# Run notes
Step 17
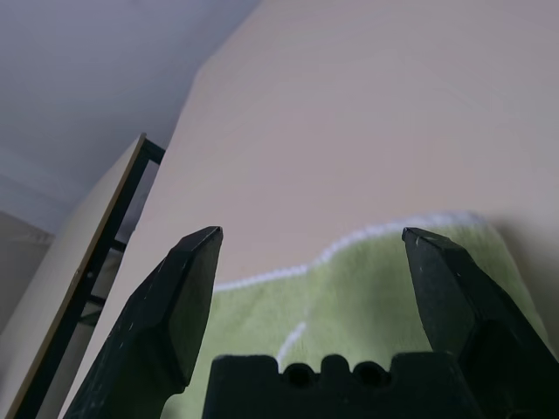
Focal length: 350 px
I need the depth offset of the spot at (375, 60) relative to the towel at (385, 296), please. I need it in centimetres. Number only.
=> 16.4
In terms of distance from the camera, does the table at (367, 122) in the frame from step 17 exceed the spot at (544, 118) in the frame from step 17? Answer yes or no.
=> Yes.
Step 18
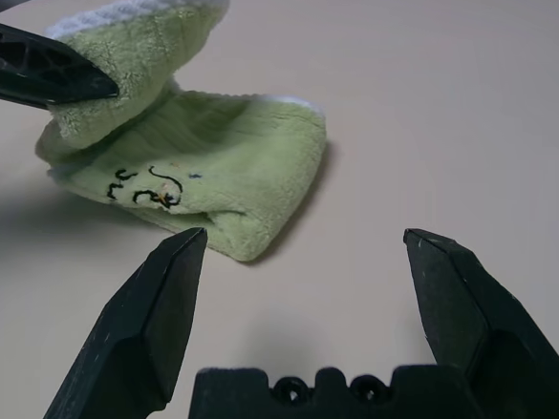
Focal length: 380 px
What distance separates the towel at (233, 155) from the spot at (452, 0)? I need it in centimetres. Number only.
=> 46.8
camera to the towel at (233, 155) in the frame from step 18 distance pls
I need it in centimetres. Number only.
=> 22.8
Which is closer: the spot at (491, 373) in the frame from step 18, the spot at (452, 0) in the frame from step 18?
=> spot at (491, 373) in the frame from step 18
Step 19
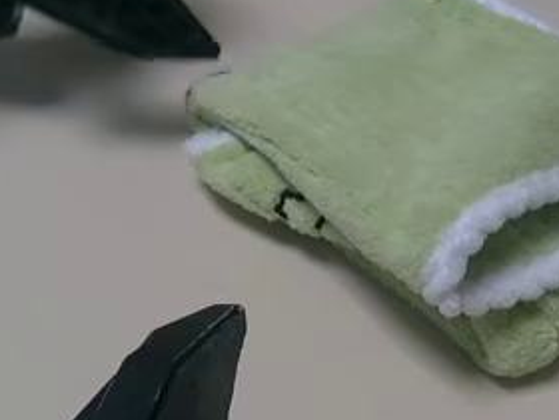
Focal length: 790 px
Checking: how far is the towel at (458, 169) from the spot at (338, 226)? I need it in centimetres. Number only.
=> 3.9
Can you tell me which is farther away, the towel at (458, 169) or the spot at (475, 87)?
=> spot at (475, 87)
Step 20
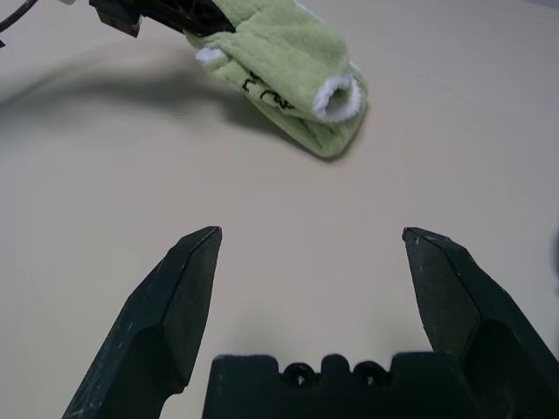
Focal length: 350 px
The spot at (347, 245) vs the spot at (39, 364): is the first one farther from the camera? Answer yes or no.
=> Yes.
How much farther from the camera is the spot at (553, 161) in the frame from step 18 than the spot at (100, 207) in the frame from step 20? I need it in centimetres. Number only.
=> 3.7
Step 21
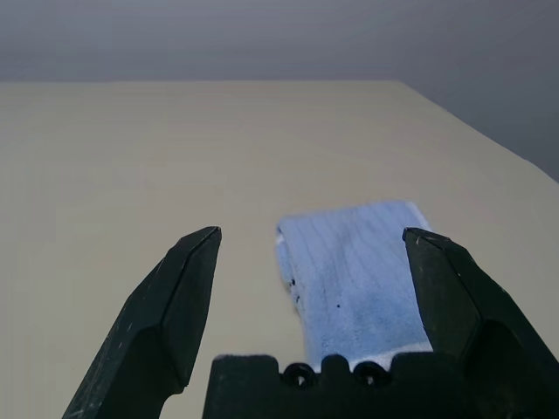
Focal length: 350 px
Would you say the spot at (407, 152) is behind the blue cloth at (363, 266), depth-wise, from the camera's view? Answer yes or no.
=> Yes.
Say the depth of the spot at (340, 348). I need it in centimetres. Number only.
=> 17.4
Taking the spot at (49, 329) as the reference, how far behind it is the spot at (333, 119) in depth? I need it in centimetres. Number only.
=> 43.2
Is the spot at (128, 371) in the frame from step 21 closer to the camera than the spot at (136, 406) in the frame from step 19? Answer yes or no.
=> Yes.
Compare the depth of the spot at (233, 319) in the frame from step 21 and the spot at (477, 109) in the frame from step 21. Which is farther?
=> spot at (477, 109) in the frame from step 21
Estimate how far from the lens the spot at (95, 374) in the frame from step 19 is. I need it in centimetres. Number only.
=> 22.2
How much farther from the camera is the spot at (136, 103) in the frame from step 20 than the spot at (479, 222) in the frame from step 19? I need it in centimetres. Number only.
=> 10.7
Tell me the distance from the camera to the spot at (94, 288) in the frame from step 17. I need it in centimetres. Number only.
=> 106.4
